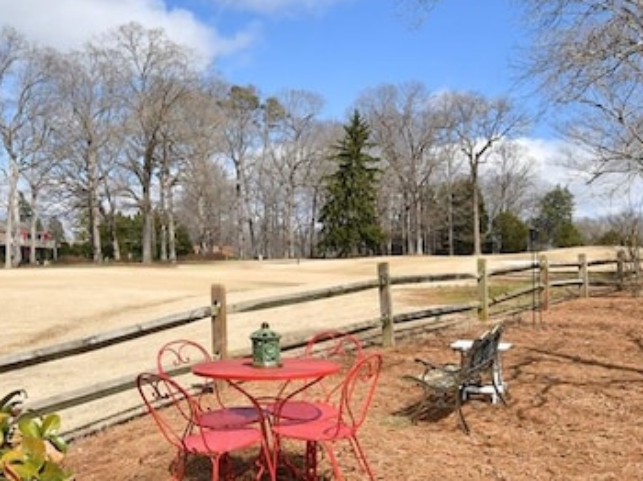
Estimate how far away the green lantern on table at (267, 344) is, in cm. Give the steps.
Endpoints: (265, 322), (265, 367)
True size ≈ 28.3 cm
Apparent size = 367 - 322 = 45 px
Focal length ≈ 700 px
Depth = focal length × true size / apparent size = 700 × 28.3 / 45 = 440.2 cm
